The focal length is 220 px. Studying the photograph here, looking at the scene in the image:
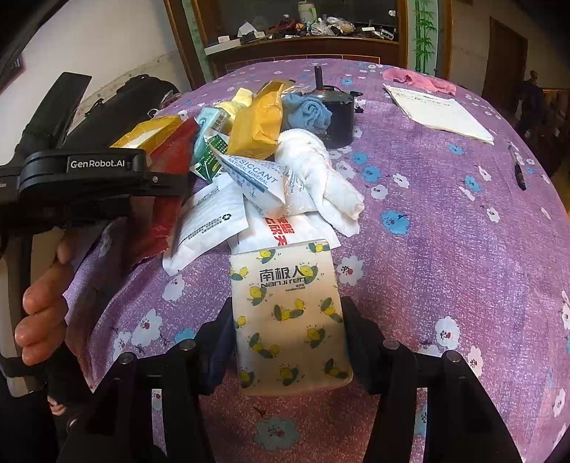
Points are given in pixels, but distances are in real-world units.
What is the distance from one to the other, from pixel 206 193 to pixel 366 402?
18.4 cm

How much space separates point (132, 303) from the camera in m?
0.13

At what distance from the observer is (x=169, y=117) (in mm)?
284

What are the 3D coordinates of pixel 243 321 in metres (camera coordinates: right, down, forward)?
(-0.019, 0.041, 0.095)

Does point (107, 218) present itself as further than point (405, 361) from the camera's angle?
Yes

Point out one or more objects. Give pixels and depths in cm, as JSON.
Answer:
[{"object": "yellow packet", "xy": [258, 125], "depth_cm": 16.0}, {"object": "blue cloth", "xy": [307, 110], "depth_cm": 16.7}, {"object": "purple flowered tablecloth", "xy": [447, 229], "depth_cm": 13.9}, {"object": "rolled white towel", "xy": [321, 175], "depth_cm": 15.3}, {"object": "lemon-print tissue pack", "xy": [289, 315], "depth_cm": 9.5}, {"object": "desiccant sachet", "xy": [260, 178], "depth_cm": 12.3}]

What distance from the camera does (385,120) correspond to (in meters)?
0.25

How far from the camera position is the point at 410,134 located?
0.744 feet

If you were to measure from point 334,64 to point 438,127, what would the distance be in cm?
43.1

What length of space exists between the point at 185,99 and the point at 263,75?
21.8 cm

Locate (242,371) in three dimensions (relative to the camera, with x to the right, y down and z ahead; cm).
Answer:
(-1.9, 6.2, 8.4)

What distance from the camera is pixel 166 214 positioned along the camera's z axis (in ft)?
0.48

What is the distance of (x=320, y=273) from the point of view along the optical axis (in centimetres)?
10.5

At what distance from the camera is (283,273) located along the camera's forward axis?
10.5 centimetres

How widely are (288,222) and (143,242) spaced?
0.11 meters

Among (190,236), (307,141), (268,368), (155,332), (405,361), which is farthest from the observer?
(307,141)

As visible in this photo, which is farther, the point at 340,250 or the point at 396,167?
the point at 396,167

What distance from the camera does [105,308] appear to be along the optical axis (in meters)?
0.13
